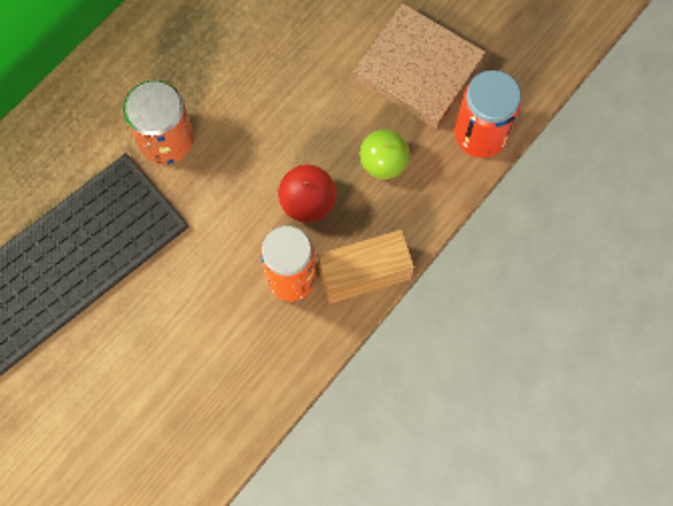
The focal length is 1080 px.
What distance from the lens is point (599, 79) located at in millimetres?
2220

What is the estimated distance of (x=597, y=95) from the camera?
7.250 feet

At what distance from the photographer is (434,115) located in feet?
4.596

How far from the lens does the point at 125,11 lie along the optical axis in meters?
1.471

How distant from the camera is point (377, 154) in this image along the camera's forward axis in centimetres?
135.5

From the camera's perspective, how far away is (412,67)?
141.9cm

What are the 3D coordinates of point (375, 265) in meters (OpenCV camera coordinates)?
(0.048, 0.014, 1.310)

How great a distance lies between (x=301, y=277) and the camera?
1.257 metres

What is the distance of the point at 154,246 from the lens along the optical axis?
136.7cm

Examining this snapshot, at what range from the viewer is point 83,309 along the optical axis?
4.444ft
